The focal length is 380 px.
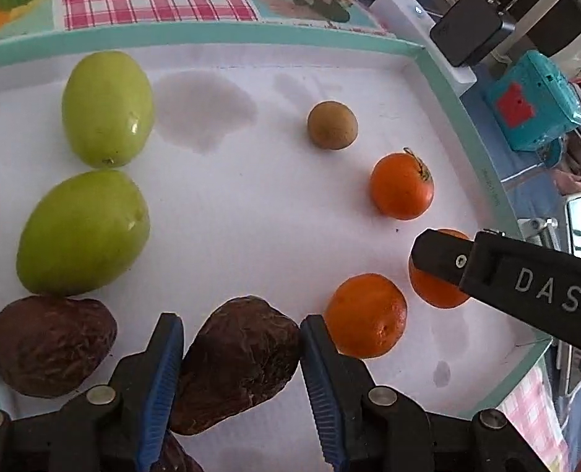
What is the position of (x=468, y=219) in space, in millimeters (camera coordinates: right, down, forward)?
(125, -10, 244)

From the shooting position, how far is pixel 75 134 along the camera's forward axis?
0.12 m

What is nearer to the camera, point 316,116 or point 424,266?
point 424,266

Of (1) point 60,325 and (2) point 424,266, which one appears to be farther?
(2) point 424,266

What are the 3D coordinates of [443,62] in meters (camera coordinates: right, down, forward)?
(0.134, -0.143, 0.278)

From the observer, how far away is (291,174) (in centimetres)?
18.8

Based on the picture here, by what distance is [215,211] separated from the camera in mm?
163

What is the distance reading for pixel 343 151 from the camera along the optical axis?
210mm

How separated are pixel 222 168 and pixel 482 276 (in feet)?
0.40

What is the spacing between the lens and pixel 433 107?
10.10 inches

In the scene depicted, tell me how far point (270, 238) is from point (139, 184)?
0.204 feet

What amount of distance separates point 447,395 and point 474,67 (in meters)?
0.36

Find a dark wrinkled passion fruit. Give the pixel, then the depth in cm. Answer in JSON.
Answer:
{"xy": [237, 364], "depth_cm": 10.5}

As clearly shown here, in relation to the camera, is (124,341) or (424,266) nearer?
(124,341)

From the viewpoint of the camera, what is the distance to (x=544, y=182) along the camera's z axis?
1.137ft

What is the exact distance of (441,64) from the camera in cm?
28.0

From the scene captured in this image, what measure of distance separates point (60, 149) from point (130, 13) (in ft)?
0.34

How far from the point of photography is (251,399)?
11.0cm
